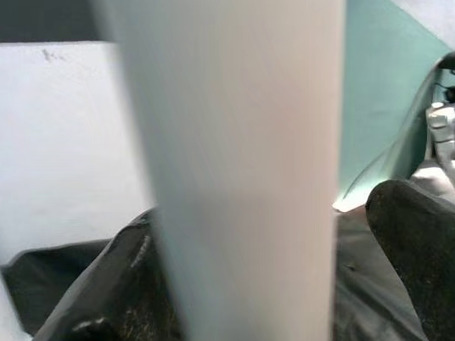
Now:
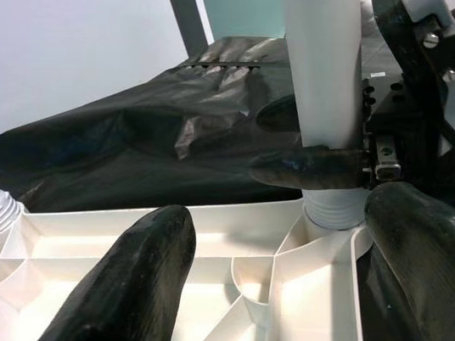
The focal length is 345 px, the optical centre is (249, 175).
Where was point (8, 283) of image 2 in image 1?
out of view
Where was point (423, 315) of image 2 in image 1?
on the gripper
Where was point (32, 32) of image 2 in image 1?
[124, 180]
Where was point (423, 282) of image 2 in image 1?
on the gripper
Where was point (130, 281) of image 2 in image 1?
on the gripper
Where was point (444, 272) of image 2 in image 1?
on the gripper
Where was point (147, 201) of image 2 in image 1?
out of view
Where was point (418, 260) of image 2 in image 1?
on the gripper
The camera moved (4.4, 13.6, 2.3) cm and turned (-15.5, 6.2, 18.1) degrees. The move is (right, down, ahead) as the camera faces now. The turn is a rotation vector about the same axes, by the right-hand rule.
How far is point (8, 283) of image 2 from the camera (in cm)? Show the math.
Match in image 1: out of view, so can't triangulate
Depth ≈ 23.2 cm
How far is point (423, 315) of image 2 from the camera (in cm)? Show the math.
Match in image 1: it moves with the camera, so can't triangulate
Depth ≈ 7.4 cm
